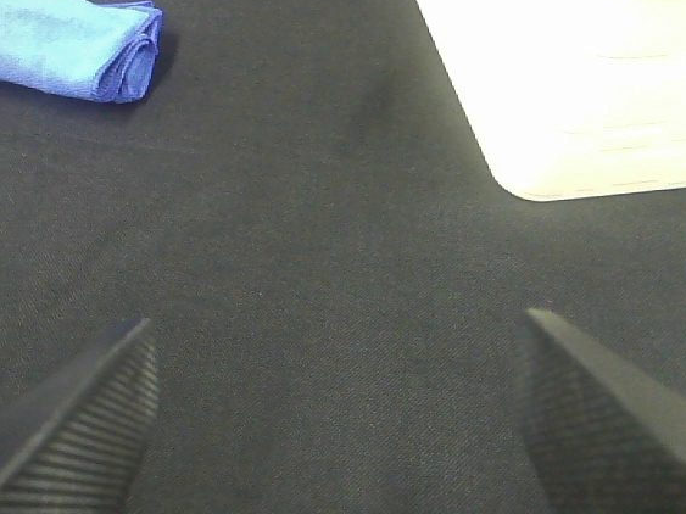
Sideways, where's the white container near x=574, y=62 compared to the fingertips? I need it in millimetres. Number only. Use signs: + is right.
=> 142
How far do you have to raise or lower the gripper, in its own frame, to point straight at the white container? I need it in millimetres. Number only. Use signs: + is up.
=> 22
would 200 mm of forward travel leave the gripper short of the white container
=> Yes
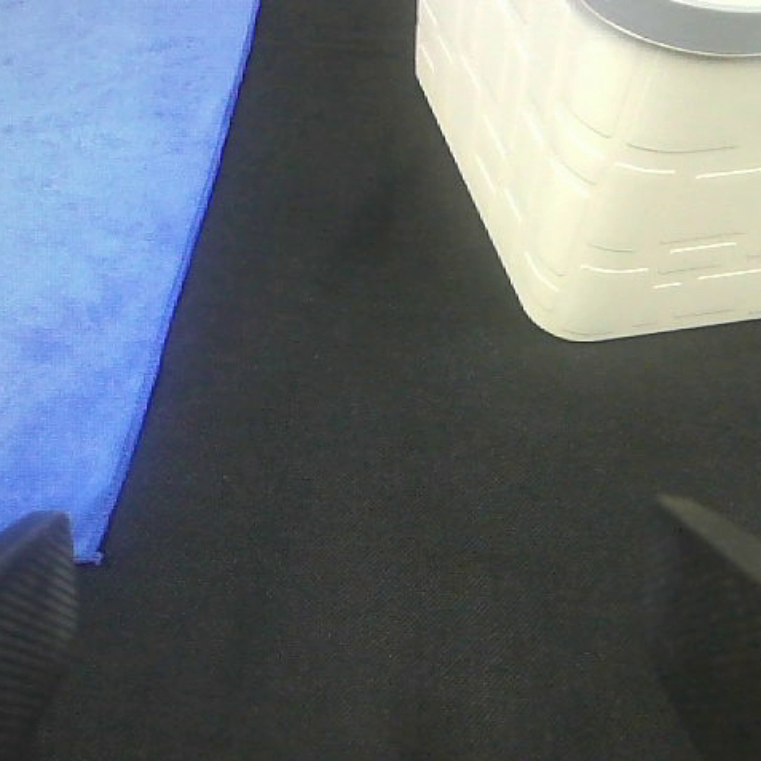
Sideways, where's the bin near x=638, y=177 compared to the fingertips? I need it in millimetres. Number only. Use signs: + is right.
=> 131
How far do you have to raise or lower the gripper, in its own frame, to point straight at the bin near x=638, y=177? I need it in millimetres. Number only. Count up as positive.
=> 19
would 370 mm of forward travel leave the gripper short of the bin near x=638, y=177
=> No
